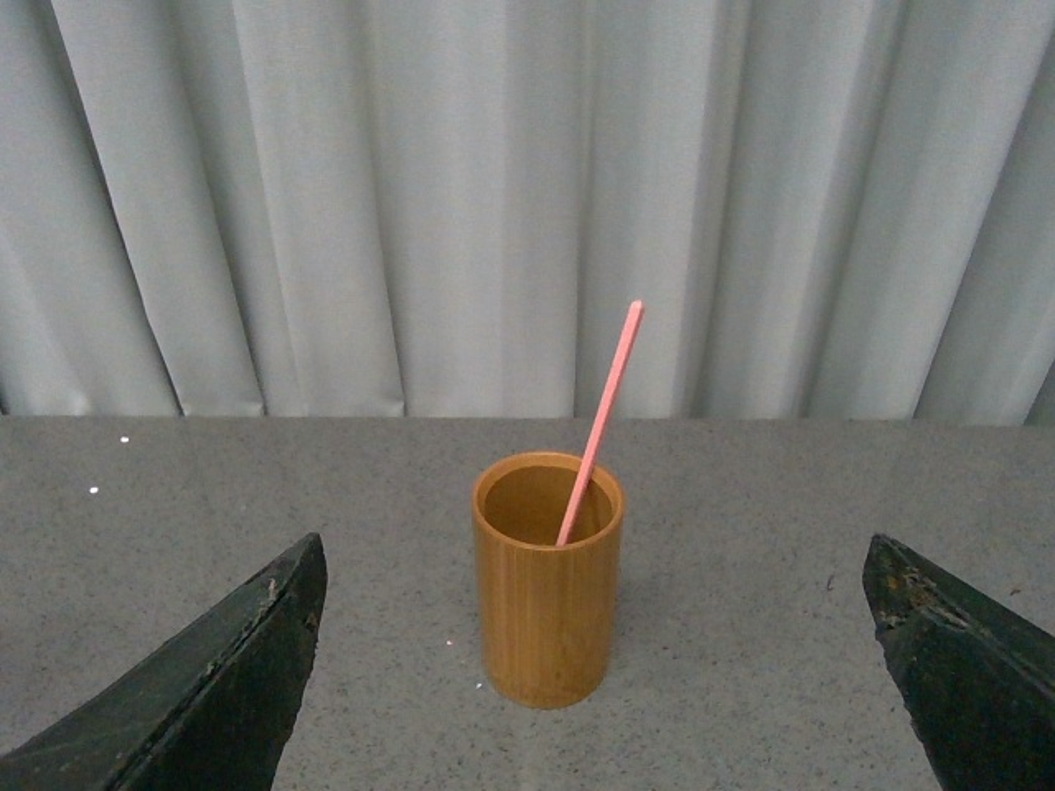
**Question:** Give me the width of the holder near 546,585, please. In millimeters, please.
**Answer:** Probably around 75 mm.

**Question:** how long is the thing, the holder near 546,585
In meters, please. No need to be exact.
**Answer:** 0.15 m or so.

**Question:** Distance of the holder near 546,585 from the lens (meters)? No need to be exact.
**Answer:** Roughly 0.33 m from the viewpoint.

